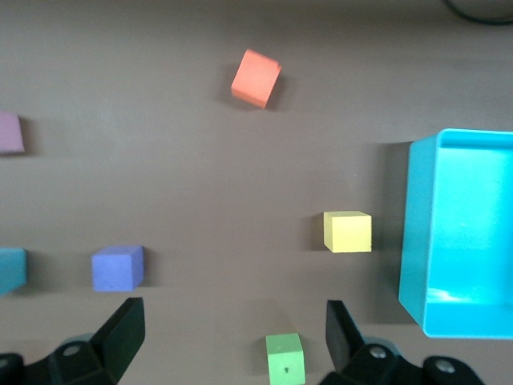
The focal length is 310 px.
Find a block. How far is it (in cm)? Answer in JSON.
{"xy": [259, 71], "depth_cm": 47.4}
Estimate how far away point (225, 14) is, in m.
0.521
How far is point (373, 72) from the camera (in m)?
0.537
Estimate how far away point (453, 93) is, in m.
0.545
